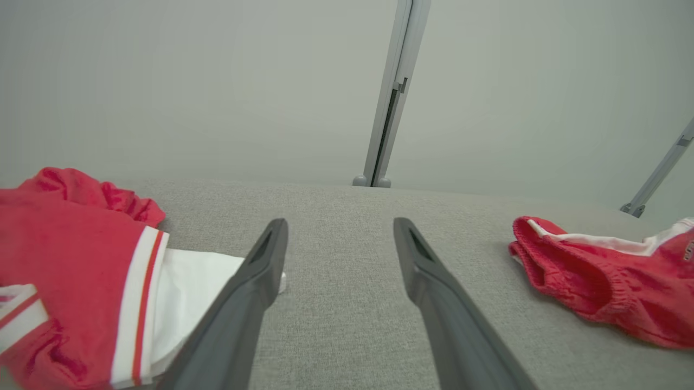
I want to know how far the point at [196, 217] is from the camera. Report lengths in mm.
Around 286 millimeters.

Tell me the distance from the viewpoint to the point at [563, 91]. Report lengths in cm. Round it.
68 centimeters from the camera.

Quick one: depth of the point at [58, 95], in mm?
542 millimeters, roughly.

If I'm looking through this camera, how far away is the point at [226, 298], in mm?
About 68 millimeters from the camera.

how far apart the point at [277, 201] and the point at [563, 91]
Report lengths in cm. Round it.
Looks like 80 centimeters.

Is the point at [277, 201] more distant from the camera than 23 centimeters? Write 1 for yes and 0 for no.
1

